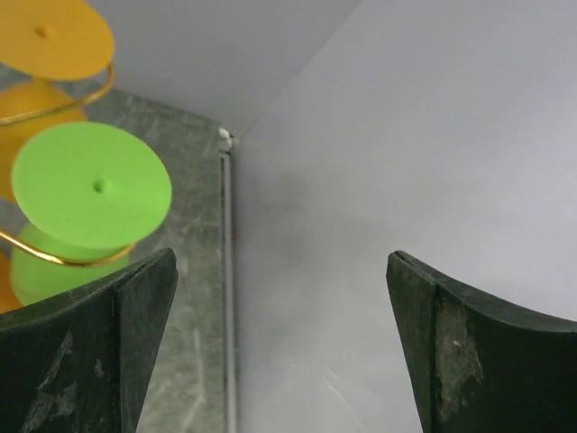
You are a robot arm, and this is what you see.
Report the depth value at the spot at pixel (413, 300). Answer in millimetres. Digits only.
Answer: 112
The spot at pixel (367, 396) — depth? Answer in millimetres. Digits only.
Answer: 357
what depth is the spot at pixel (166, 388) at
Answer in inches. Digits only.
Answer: 18.6
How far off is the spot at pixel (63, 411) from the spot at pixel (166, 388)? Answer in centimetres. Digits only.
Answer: 45.9
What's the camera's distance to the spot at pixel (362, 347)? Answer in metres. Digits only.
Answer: 0.374
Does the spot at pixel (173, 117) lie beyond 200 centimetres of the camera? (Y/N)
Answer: N
